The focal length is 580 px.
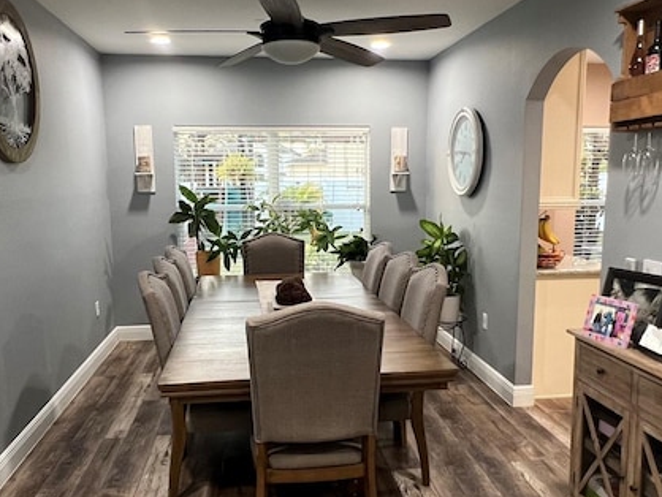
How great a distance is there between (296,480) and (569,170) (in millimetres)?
3031

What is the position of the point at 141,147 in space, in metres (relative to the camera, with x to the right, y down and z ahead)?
(-1.78, -0.94, 5.51)

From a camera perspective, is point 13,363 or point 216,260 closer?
point 13,363

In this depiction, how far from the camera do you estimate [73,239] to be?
4383 millimetres

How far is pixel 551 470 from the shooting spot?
10.0 feet

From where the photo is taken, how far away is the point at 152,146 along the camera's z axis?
5556 millimetres

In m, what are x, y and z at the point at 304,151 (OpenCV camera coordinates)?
(-0.26, -0.97, 5.84)

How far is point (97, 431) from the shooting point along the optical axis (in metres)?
3.58

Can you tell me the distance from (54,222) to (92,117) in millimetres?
1465

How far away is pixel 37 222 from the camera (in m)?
3.63

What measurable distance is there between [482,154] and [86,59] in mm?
3338

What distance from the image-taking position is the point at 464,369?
477 cm

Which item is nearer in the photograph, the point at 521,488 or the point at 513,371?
the point at 521,488

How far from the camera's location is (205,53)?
17.6ft

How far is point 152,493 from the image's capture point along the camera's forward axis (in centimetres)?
286

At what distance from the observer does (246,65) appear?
5.59 meters

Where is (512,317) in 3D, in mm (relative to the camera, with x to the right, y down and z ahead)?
(1252, 477, 3998)

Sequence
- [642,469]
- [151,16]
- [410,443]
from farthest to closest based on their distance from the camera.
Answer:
[151,16], [410,443], [642,469]

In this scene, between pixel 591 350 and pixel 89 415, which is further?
pixel 89 415

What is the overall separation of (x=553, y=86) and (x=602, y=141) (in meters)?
1.14

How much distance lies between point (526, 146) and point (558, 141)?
0.52m

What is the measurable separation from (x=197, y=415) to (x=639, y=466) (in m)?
1.83

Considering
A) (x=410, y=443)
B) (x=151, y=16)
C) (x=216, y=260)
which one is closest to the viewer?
(x=410, y=443)
